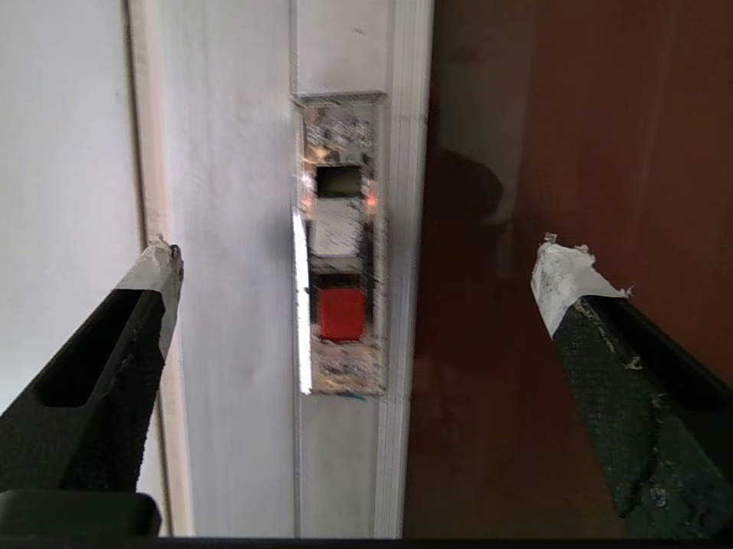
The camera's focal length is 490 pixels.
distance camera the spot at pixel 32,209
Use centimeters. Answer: I'd estimate 35.2 centimeters.
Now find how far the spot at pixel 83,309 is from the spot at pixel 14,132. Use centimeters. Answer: Estimated: 14.1 centimeters.
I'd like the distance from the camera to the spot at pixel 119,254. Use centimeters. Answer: I'd estimate 35.8 centimeters.
